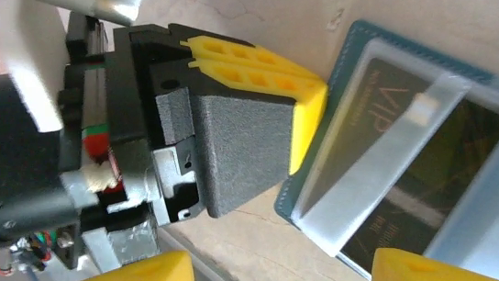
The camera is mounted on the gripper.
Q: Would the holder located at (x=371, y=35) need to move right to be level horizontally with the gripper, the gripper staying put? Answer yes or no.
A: no
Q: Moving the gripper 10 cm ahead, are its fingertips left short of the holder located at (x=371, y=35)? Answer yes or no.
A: no
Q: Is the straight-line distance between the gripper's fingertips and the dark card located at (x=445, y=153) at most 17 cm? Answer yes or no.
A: yes
